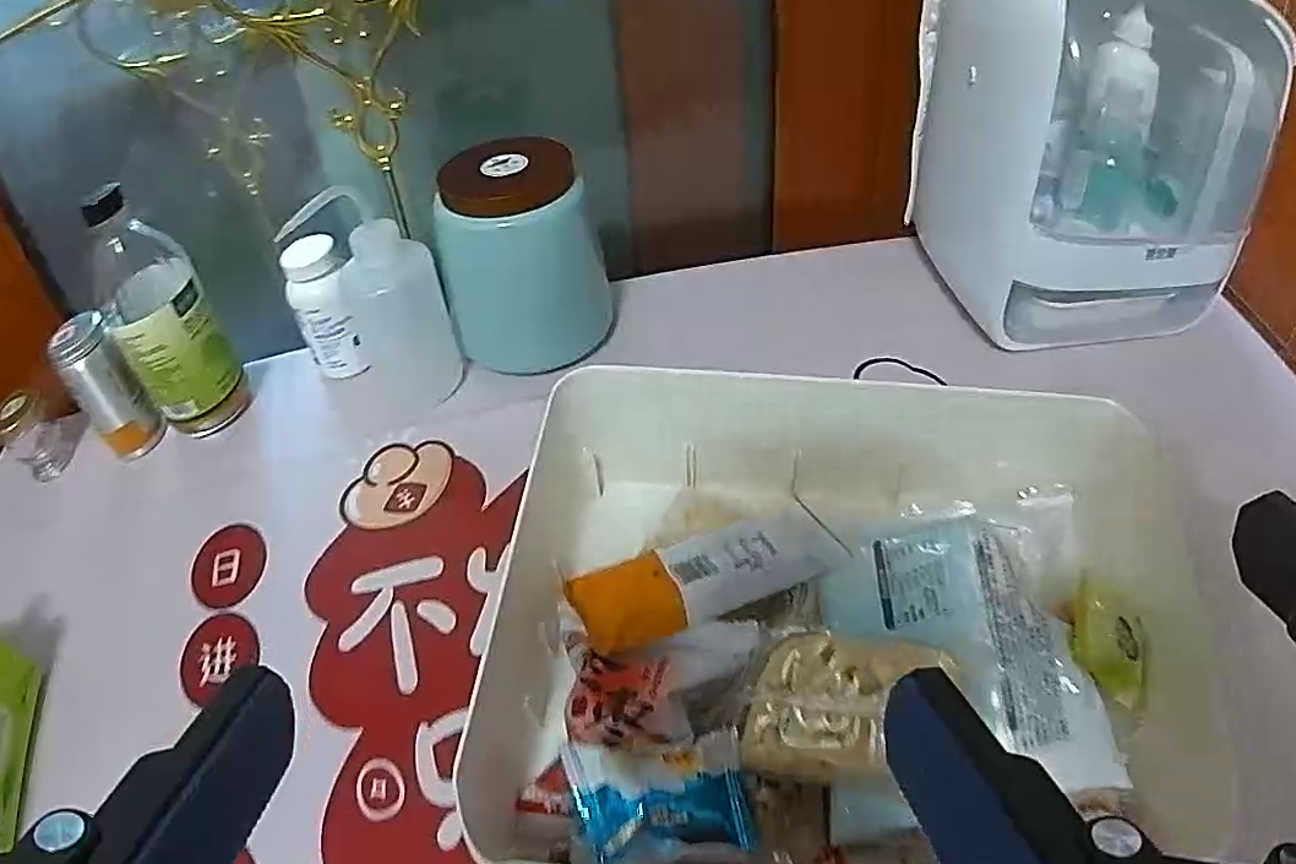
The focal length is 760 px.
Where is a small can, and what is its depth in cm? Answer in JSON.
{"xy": [103, 385], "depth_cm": 46.3}
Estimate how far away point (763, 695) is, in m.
0.288
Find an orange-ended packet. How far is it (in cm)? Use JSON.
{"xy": [685, 581], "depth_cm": 32.3}
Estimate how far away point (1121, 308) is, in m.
0.438
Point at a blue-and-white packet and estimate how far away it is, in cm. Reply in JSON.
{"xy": [660, 808], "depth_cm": 25.6}
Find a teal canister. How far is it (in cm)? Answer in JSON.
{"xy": [519, 256], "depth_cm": 44.0}
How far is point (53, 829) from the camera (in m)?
0.064
